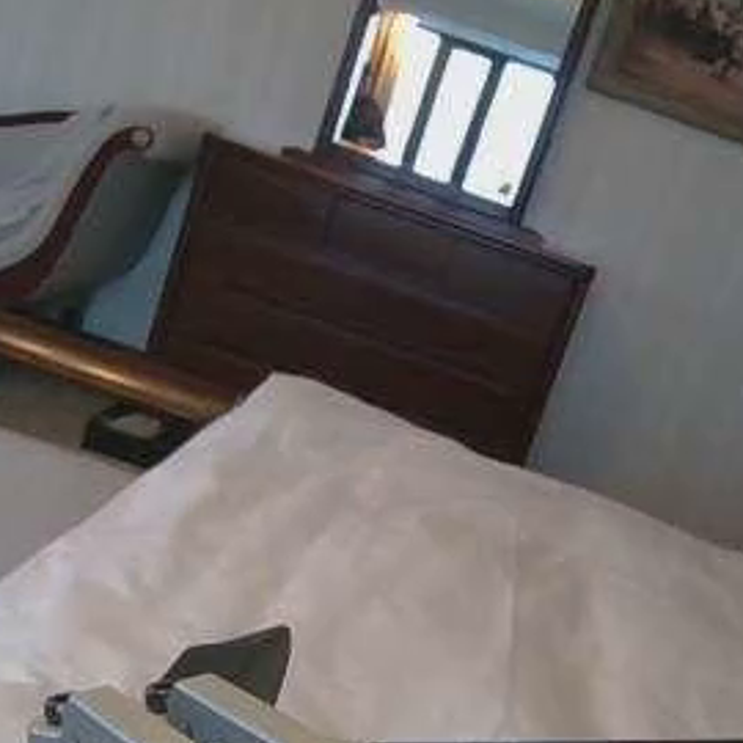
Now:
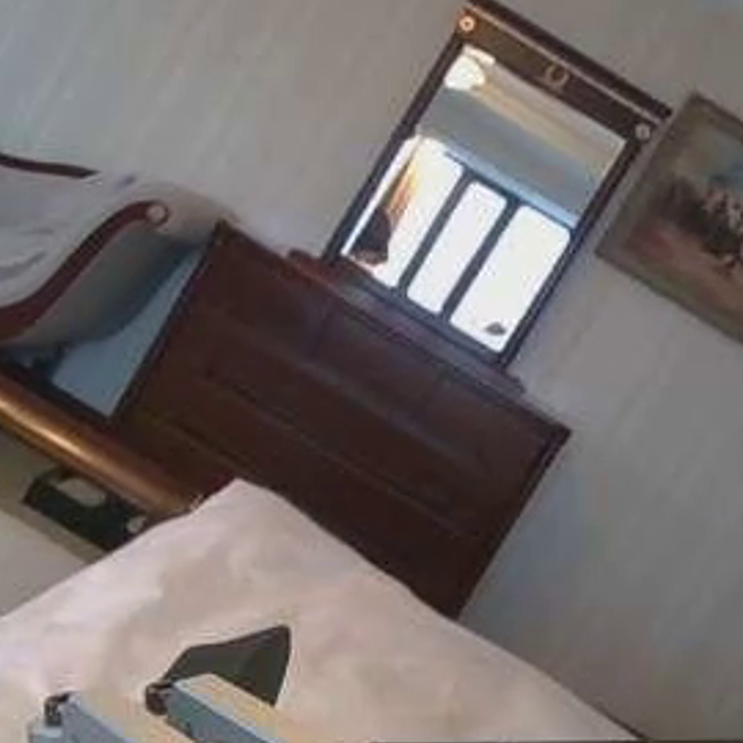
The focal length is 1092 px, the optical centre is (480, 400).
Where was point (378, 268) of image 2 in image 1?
[378, 150]
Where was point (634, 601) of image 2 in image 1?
[691, 425]
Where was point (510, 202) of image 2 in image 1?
[495, 60]
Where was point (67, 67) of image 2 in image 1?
[20, 13]
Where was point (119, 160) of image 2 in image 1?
[94, 96]
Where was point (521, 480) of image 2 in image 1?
[556, 328]
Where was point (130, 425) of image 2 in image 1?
[165, 351]
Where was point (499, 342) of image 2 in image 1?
[509, 197]
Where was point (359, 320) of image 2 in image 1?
[365, 204]
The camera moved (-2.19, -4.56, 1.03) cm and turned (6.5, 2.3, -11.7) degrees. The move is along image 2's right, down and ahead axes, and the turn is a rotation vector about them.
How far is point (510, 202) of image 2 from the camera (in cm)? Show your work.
In image 1: (495, 60)
Lens distortion: small
Without the rotation = (495, 60) rotated by (-6.5, -2.3, 11.7) degrees = (506, 197)
Parallax in y = 197 - 202 = -5 px, too small to triangulate
Estimated depth ~ 342.7 cm
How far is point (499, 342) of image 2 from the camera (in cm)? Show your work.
In image 1: (509, 197)
Lens distortion: small
Without the rotation = (509, 197) rotated by (-6.5, -2.3, 11.7) degrees = (493, 328)
Parallax in y = 328 - 342 = -14 px
Pixels from centre = 328 - 400 = -72 px
Depth = (focal length * move down - pixels from centre * move ahead) / parallax = (1092 * (-4.56) - (-72) * 1.03) / (-14) = (-4979.52 - (-74.16)) / (-14) = -4905.36 / (-14) = 350.4 cm
